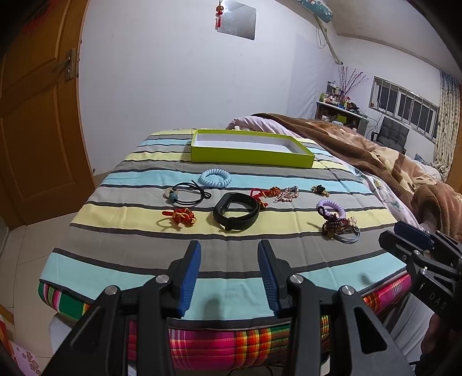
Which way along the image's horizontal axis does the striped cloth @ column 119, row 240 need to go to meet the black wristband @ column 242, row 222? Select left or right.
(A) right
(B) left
A
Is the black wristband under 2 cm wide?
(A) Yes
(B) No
B
